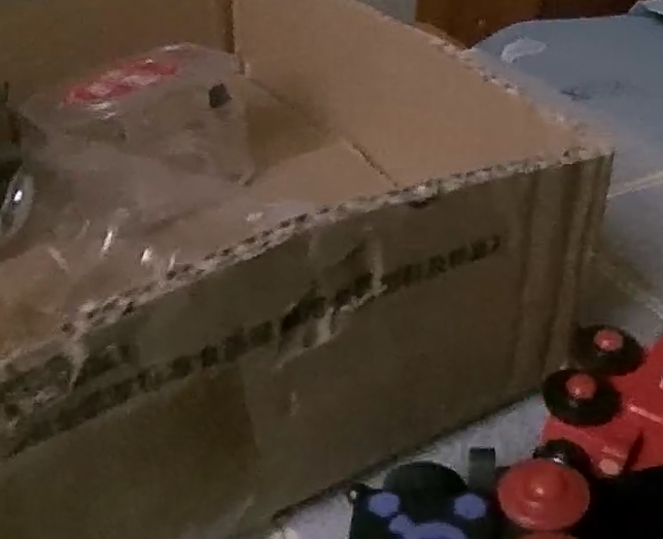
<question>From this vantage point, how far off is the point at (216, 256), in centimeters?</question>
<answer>13.3 cm</answer>
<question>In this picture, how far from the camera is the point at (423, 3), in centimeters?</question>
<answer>81.5 cm</answer>
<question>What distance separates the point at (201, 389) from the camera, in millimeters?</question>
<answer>142 mm</answer>
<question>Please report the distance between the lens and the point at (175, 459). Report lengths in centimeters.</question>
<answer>14.7 cm</answer>
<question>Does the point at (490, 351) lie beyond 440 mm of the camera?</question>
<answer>No</answer>
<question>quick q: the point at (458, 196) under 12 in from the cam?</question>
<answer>Yes</answer>
